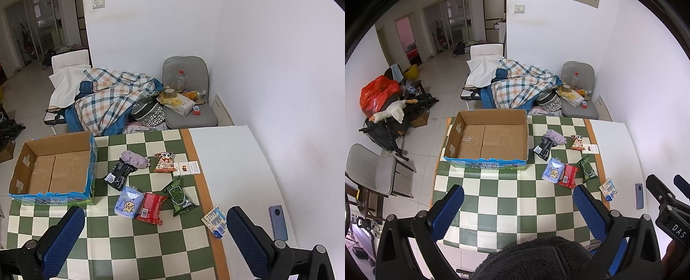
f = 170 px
[request] Give the 3D distance separating the snack packets @ (x=151, y=209) and pixel (x=31, y=246).
[reply] ~47.6cm
[request] Quick one: depth of pixel (x=125, y=167)?
[reply] ~59.6cm
[request] How far does pixel (x=41, y=49) sit from pixel (x=123, y=135)?
[reply] ~435.5cm
[request] Along the viewing direction, how far away is pixel (x=159, y=163)?
[reply] ~59.9cm
[request] Measure how far pixel (x=125, y=167) and pixel (x=154, y=57) are from each other.
[reply] ~97.8cm
